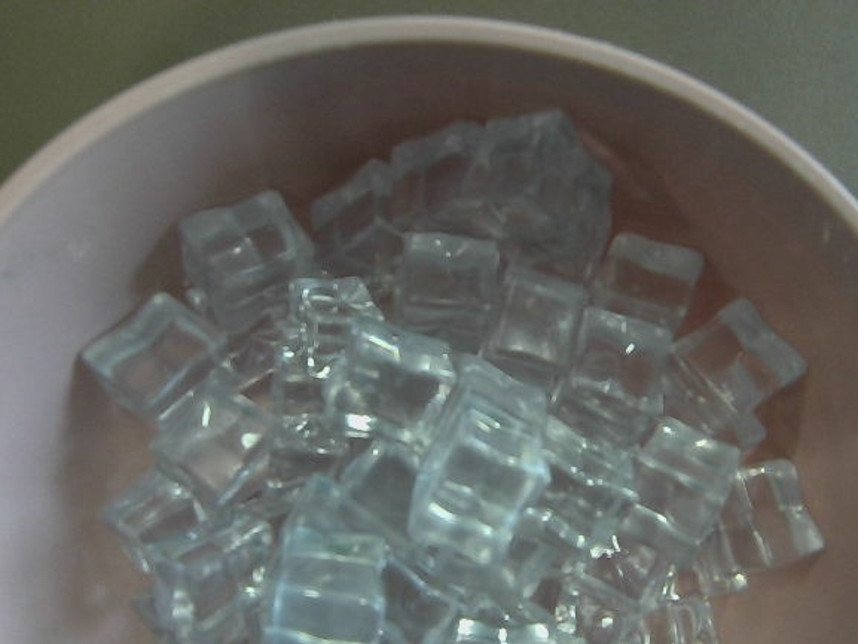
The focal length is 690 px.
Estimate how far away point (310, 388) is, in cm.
16.0
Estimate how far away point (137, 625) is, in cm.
17.8
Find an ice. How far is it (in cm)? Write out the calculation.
Location: (164, 350)
Endpoints: (110, 396), (197, 316)
Size in pixels = √((197 − 110)² + (396 − 316)²) = 118 px
True size ≈ 2.7 cm
Distance from the camera = focal length × true size / size in pixels = 690 × 2.7 / 118 = 15.8 cm
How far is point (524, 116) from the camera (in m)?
0.135
